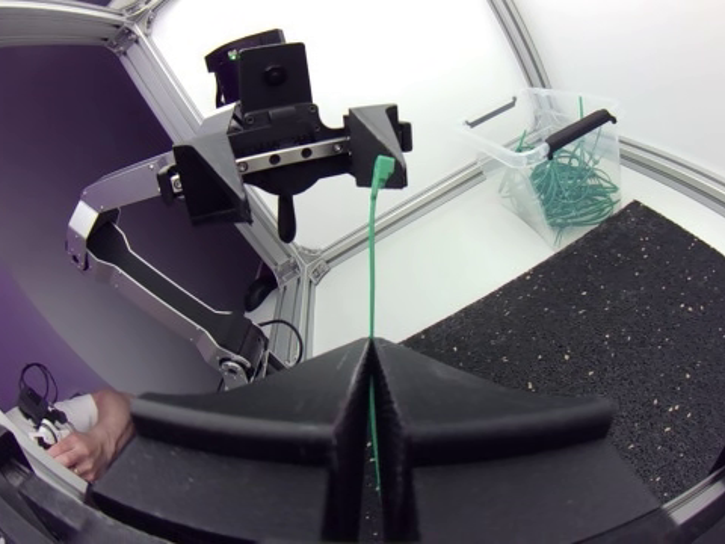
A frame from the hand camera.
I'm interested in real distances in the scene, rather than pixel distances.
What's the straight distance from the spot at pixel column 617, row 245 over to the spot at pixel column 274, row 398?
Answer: ~47.3 cm
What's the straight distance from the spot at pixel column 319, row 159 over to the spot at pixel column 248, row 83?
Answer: ~6.9 cm
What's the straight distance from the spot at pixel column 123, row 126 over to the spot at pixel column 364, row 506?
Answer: ~227.5 cm
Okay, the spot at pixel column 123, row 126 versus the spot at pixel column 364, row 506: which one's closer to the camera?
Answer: The spot at pixel column 364, row 506
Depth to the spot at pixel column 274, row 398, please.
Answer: ~5.1 cm
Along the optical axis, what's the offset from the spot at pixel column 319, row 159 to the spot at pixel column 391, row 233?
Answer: ~57.8 cm
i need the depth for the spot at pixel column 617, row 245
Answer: ~36.4 cm
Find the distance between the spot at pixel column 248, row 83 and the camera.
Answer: ~18.5 cm
